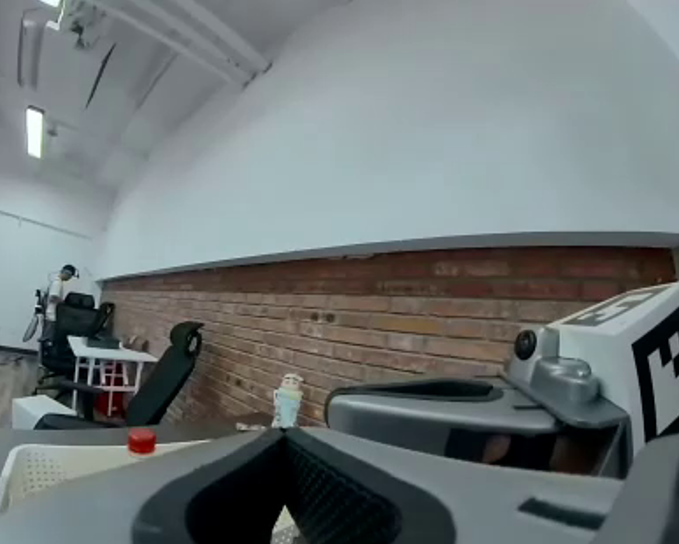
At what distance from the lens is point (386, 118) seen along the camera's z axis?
92.6 centimetres

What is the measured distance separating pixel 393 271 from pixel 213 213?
107.3 centimetres

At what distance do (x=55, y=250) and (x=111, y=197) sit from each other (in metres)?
1.374

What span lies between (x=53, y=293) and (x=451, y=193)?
172.40 inches

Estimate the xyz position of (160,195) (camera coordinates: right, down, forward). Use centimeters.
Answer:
(-159.8, -74.8, 204.7)

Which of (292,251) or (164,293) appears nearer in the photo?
(292,251)

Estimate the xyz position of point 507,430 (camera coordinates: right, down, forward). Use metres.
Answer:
(0.073, 0.063, 0.095)

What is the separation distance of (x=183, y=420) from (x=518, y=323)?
172.7cm

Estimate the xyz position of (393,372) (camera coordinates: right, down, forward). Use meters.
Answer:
(0.181, 0.316, 0.822)

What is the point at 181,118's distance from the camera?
233.0 cm

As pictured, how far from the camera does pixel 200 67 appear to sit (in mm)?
1798

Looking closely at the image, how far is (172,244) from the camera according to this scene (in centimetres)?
161.1

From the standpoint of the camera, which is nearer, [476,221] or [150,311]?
[476,221]

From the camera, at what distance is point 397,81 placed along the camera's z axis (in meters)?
0.943

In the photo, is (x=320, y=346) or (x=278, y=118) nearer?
(x=320, y=346)

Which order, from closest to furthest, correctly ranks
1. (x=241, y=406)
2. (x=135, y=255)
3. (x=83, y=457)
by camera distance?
1. (x=83, y=457)
2. (x=241, y=406)
3. (x=135, y=255)

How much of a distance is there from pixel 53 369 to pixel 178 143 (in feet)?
8.562

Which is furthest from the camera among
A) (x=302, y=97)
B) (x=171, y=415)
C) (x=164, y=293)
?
(x=164, y=293)

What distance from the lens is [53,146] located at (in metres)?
2.327

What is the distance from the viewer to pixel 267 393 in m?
1.035

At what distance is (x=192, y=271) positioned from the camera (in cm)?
162.5

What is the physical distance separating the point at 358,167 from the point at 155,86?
2474mm

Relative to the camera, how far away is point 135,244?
213.6cm
